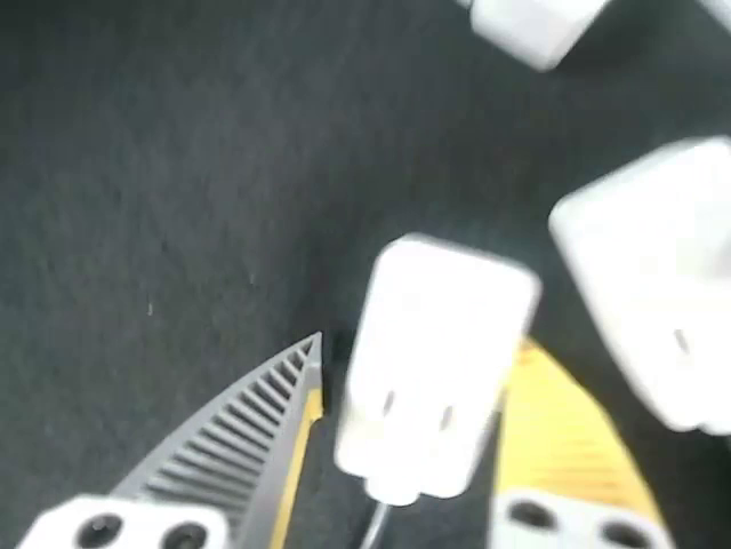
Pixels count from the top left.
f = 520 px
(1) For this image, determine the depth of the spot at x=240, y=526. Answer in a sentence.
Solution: I'd say 0.076 meters.
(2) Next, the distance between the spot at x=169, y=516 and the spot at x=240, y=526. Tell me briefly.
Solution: Looks like 0.010 meters.
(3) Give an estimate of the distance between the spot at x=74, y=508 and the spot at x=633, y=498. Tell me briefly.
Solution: 0.083 meters or so.
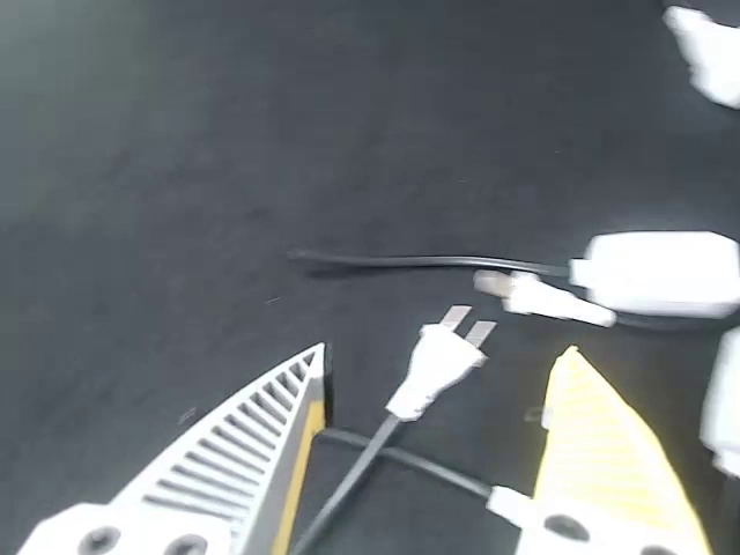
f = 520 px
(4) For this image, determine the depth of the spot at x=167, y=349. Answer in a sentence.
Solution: I'd say 0.243 meters.
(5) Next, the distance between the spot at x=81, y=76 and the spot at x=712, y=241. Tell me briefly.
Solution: Looks like 0.348 meters.
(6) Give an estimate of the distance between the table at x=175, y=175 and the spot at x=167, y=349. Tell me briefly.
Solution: 0.097 meters or so.
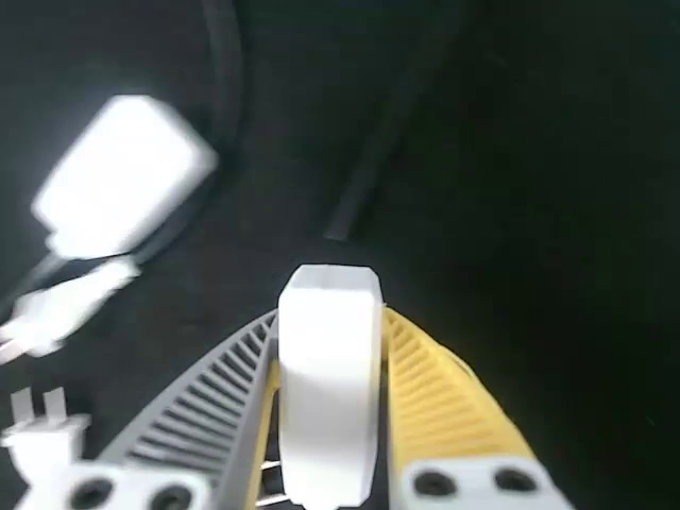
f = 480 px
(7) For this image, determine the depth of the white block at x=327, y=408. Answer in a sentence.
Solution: I'd say 0.110 meters.
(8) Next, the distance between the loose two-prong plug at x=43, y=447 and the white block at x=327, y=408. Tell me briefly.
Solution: Looks like 0.123 meters.
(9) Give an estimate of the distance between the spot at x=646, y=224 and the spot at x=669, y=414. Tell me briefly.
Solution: 0.064 meters or so.
